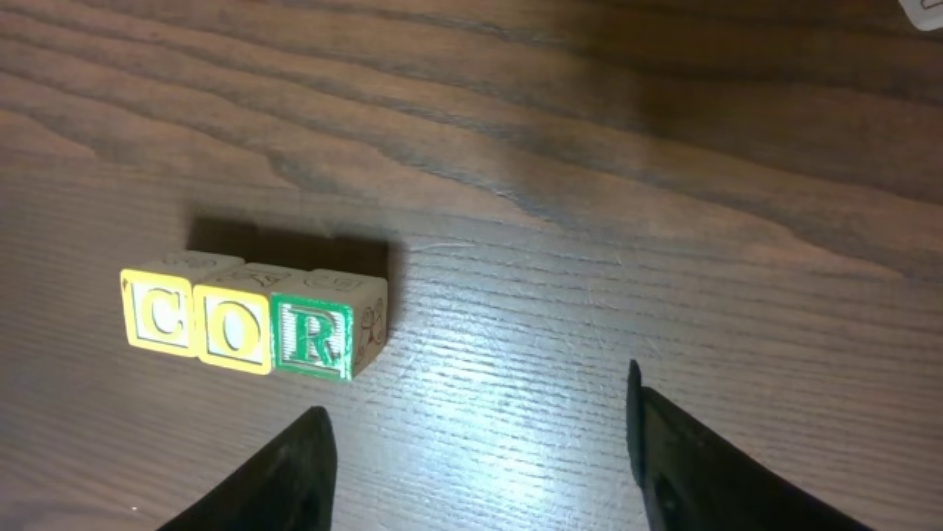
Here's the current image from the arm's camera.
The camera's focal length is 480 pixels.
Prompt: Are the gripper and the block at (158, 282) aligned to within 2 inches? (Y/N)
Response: N

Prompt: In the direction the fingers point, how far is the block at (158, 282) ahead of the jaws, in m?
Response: about 0.075 meters

